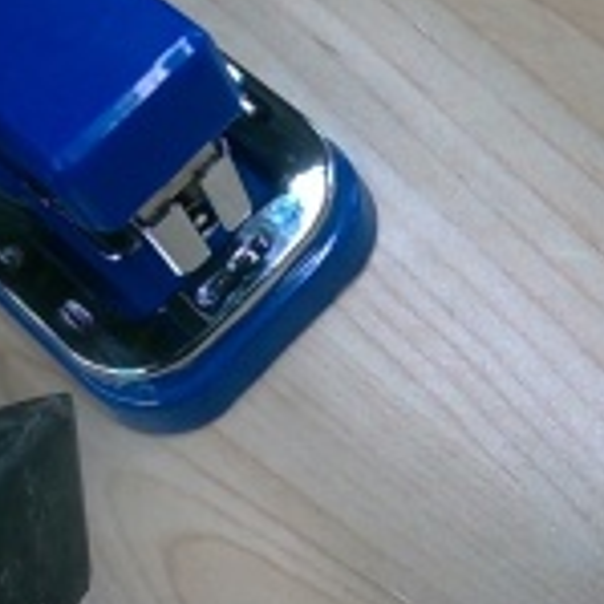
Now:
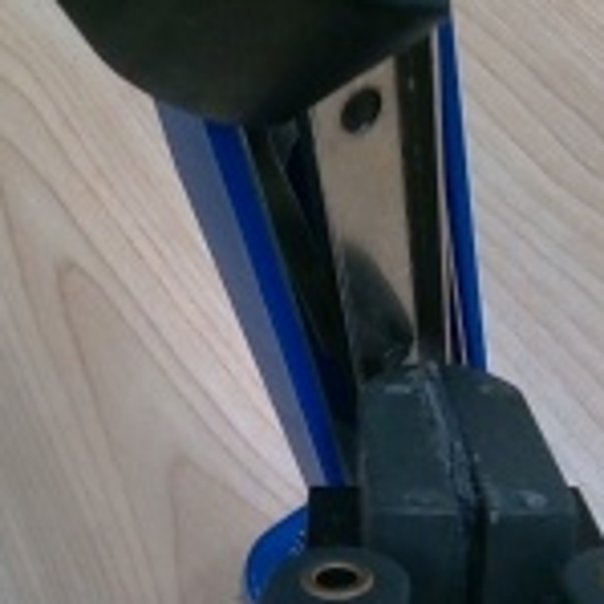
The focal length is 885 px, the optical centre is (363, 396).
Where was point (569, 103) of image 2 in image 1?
out of view
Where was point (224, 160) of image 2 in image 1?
moved
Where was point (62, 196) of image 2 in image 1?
out of view
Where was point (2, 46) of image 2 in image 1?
out of view
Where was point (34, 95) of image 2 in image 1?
out of view
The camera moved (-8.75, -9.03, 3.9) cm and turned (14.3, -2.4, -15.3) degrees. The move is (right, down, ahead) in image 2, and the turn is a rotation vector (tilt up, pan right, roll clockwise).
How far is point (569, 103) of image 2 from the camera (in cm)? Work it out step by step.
Match in image 1: out of view, so can't triangulate
Estimated depth ≈ 22.2 cm
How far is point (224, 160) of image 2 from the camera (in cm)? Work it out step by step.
Match in image 1: it moved, so can't triangulate
Estimated depth ≈ 7.9 cm
